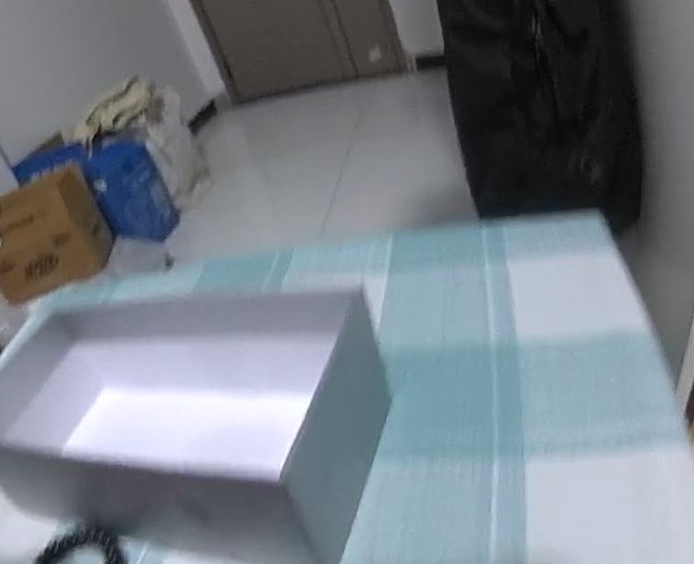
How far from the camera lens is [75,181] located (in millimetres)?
1153

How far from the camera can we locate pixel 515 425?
22.6 cm

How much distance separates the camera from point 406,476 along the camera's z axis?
0.216m

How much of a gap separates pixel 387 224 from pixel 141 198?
63.7 cm

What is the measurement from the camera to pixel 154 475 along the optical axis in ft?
0.546

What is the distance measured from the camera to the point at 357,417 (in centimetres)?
21.0

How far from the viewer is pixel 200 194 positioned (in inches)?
68.22

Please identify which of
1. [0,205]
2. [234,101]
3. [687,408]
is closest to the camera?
[687,408]

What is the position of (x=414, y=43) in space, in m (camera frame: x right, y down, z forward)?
(0.332, -1.065, 2.334)

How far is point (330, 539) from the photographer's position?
0.591 feet

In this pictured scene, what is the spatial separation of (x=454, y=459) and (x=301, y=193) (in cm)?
137.9

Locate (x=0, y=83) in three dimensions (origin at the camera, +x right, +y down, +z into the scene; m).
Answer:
(-0.895, -0.601, 1.266)

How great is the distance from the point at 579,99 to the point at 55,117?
1.533 meters

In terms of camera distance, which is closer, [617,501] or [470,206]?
[617,501]

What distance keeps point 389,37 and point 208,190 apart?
1185mm

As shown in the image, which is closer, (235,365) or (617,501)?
(617,501)

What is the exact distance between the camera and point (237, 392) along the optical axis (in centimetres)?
27.6

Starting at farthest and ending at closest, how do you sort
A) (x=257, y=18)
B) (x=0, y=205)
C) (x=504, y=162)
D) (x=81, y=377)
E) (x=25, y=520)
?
(x=257, y=18) → (x=0, y=205) → (x=504, y=162) → (x=81, y=377) → (x=25, y=520)

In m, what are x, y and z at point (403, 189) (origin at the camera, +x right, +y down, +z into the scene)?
(0.150, -0.241, 1.437)

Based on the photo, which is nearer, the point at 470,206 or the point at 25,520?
the point at 25,520

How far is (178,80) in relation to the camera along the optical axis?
227.0 cm

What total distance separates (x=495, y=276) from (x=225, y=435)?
0.572 ft

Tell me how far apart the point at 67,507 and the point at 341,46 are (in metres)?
2.475
